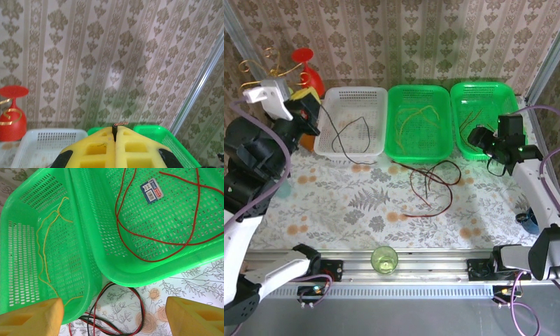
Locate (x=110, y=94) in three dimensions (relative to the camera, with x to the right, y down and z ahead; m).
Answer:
(-0.013, 0.054, 0.706)

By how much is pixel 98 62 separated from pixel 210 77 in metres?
0.69

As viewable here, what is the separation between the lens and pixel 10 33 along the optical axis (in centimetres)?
46.0

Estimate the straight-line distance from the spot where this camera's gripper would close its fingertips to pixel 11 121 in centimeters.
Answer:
46.1

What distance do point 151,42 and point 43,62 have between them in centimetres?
48.3

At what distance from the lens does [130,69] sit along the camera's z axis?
67.5cm

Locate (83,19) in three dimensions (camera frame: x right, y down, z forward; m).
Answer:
(-0.113, -0.246, 0.511)

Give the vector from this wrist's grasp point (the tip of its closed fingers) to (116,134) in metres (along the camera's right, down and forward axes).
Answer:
(0.000, -0.005, -0.013)

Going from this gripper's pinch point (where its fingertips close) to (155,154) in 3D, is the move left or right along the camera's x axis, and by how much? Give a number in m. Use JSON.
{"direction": "right", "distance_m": 0.017}

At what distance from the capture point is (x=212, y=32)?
0.74m

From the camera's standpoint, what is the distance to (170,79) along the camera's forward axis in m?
0.79

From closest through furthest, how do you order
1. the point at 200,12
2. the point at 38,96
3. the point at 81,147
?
the point at 81,147
the point at 38,96
the point at 200,12

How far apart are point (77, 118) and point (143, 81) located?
1.306 ft

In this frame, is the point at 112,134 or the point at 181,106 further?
the point at 181,106

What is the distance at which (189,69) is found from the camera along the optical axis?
2.632 feet

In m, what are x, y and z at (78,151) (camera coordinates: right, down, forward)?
(-0.016, 0.031, 0.063)

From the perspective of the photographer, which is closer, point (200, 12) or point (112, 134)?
point (112, 134)

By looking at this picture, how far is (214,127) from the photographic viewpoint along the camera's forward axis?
0.77 meters

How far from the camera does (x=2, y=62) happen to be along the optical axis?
19.34 inches

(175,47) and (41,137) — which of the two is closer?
(41,137)

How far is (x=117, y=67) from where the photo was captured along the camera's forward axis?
2.121 feet

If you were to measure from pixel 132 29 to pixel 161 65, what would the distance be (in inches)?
10.37

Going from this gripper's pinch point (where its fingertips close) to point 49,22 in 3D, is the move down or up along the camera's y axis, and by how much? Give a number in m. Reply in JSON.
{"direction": "up", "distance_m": 0.255}

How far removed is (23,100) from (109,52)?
1.387 ft

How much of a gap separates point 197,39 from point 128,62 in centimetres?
41.0

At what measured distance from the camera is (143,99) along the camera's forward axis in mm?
795

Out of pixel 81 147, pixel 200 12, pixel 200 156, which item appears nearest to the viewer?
pixel 81 147
